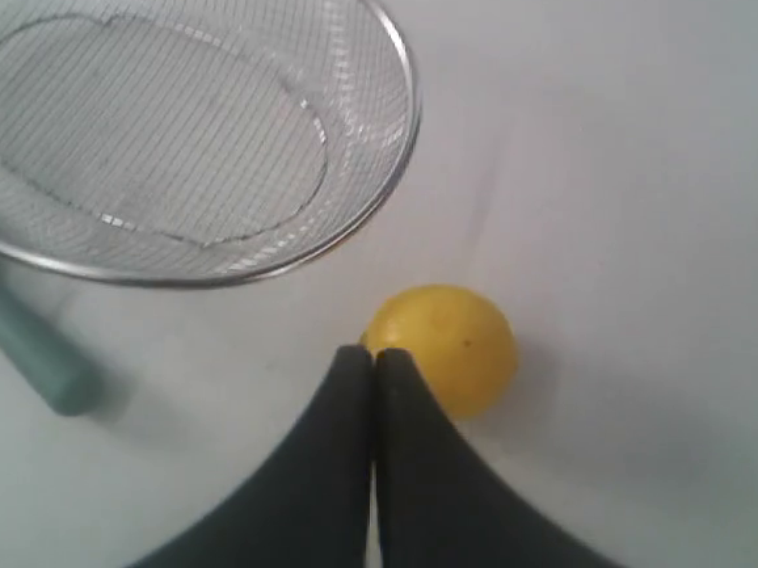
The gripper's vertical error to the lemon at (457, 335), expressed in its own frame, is 5.9 cm down.
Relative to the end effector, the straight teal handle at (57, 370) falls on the left.
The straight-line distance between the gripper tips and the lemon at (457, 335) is 14.4 cm.
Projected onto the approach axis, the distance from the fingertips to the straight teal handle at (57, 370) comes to 15.0 cm.
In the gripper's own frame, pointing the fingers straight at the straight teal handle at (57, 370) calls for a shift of 14.0 cm left and 8.8 cm down.
